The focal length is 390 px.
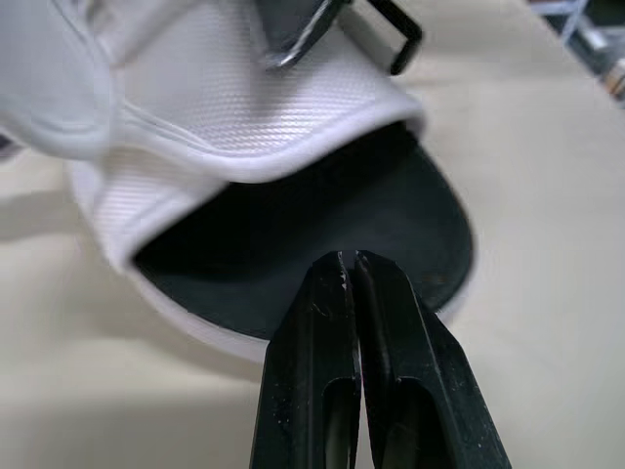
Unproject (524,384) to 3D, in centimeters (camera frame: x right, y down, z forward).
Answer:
(5.5, 3.9, 10.1)

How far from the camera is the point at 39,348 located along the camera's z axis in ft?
0.35

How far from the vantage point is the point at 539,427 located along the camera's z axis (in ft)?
0.31

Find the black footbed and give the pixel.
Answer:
(322, 225)

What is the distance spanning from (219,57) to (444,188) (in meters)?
0.08

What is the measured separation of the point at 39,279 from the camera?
0.390ft

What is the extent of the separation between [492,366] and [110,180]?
4.31 inches

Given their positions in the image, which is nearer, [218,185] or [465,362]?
[465,362]

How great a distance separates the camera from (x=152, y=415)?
0.10 metres

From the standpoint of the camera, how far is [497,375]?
0.10m

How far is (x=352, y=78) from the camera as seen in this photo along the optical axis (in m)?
0.09

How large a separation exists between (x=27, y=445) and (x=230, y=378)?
0.169 feet

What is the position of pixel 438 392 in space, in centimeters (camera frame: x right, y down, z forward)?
(1.8, 2.3, 5.6)

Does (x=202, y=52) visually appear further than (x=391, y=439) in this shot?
Yes

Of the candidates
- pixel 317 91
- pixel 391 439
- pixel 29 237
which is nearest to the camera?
pixel 391 439

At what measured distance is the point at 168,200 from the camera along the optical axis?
0.09m

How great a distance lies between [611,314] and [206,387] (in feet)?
0.39

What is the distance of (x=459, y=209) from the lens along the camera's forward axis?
123 mm
